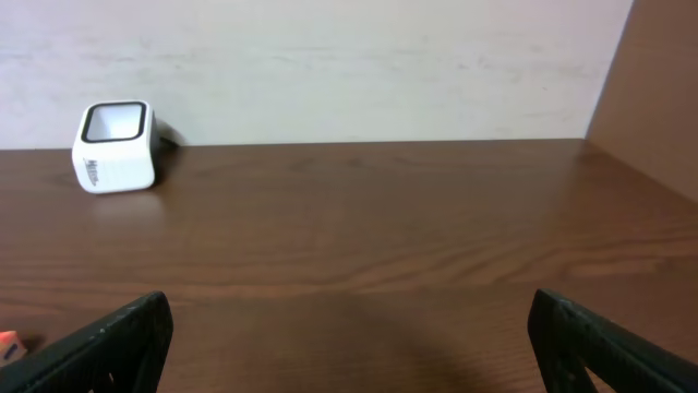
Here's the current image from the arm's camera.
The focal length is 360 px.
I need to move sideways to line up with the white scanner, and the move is 28 centimetres left.
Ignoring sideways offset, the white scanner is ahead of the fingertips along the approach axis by 34 centimetres.
